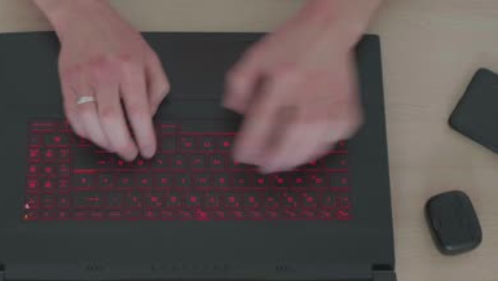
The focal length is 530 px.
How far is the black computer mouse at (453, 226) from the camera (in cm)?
67.2
